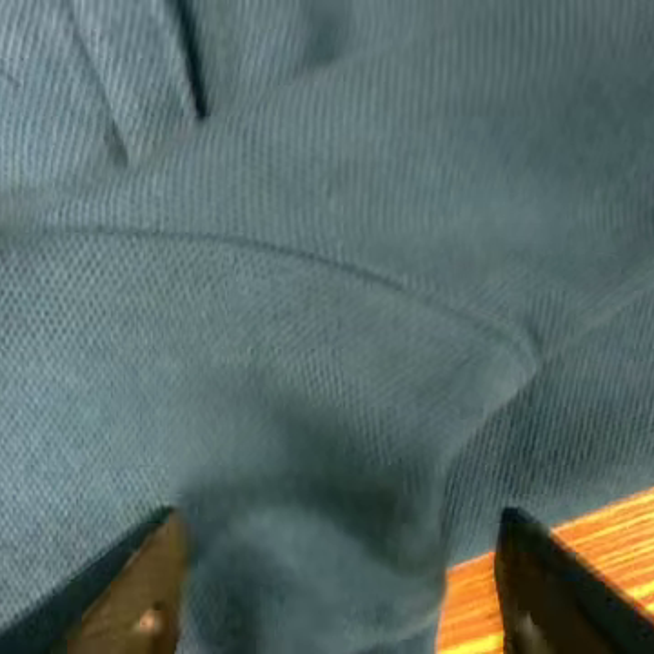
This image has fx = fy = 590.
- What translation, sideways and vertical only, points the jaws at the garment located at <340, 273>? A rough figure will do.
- Right 0 millimetres, up 34 millimetres
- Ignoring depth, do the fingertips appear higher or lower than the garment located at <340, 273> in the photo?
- Lower
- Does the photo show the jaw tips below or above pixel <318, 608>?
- Above
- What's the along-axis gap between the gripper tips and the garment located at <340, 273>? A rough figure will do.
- 31 millimetres
